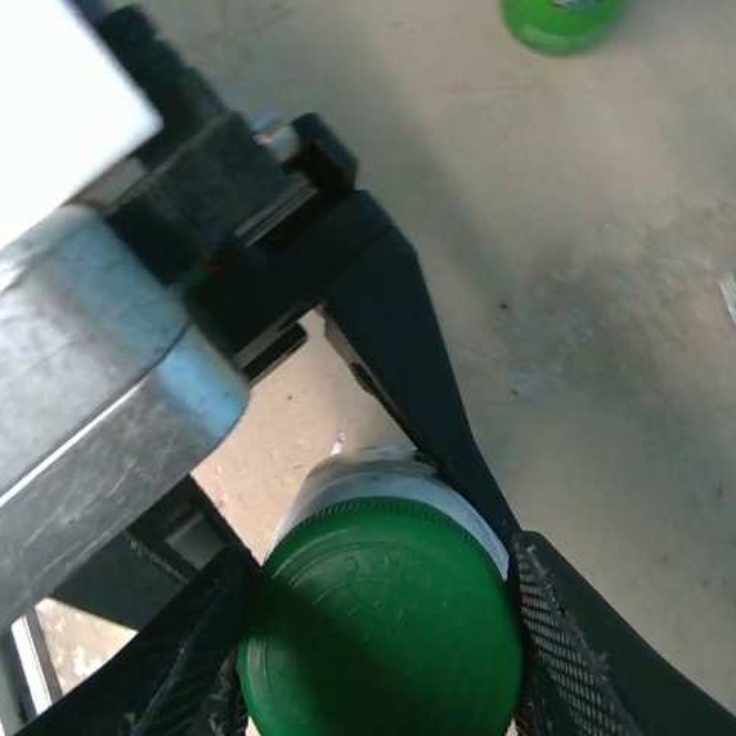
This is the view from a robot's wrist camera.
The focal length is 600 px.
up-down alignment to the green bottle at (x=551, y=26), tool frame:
9 centimeters up
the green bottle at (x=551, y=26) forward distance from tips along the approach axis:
30 centimeters
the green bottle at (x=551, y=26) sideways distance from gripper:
9 centimeters right
